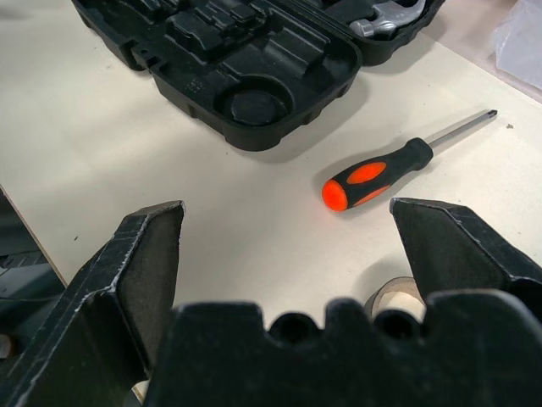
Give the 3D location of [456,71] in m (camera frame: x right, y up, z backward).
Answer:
(0.178, 0.122, -0.315)

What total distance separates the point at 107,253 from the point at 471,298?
0.063m

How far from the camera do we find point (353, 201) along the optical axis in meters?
0.218

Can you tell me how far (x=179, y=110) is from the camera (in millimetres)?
260

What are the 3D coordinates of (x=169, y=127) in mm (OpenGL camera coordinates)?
(-73, 55, -252)

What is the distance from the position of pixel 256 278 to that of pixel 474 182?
0.586 ft

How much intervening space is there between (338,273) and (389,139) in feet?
0.401

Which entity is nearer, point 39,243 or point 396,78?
point 39,243

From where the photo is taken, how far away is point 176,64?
26.8 cm

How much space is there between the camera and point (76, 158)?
0.232m

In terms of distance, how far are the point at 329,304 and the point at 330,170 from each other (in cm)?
20.0

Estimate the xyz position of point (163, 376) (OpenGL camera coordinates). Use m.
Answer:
(-0.012, -0.021, -0.040)

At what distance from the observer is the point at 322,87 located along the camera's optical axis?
0.273 metres

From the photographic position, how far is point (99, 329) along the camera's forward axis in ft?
0.187

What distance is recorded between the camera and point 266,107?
0.250m

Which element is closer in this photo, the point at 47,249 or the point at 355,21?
the point at 47,249

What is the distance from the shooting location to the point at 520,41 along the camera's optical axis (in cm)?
34.5

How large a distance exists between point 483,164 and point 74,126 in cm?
30.9

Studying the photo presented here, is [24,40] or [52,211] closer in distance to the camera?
[52,211]

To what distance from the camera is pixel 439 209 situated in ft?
0.256

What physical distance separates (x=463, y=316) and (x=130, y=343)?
0.056 meters
